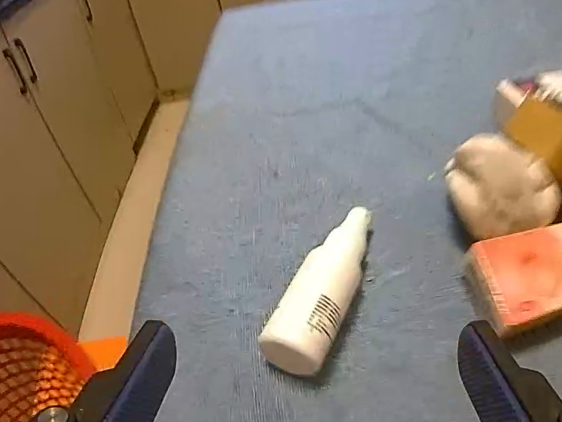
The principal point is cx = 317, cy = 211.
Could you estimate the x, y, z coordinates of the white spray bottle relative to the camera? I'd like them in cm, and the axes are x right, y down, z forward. -0.8, 5.2, 17.6
